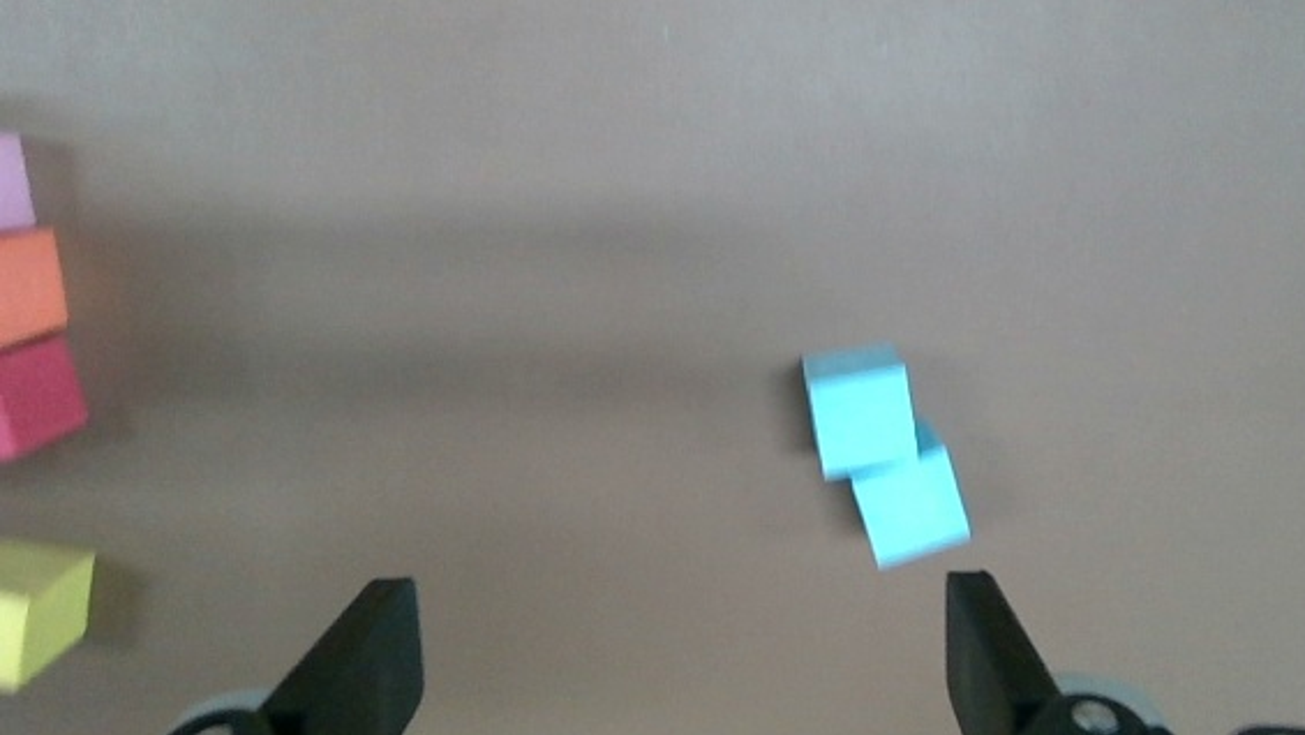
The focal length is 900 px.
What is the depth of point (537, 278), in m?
0.578
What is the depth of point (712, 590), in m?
0.614
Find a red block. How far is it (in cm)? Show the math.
Pixel: (42, 407)
Edges: (21, 347), (46, 444)
Size in the image = √((46 - 21)² + (444 - 347)²) = 100 px
Physical size ≈ 6.2 cm
Depth = focal length × physical size / size in the image = 900 × 6.2 / 100 = 55.8 cm
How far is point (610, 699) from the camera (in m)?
0.626
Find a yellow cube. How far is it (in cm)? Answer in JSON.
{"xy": [42, 578], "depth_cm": 56.9}
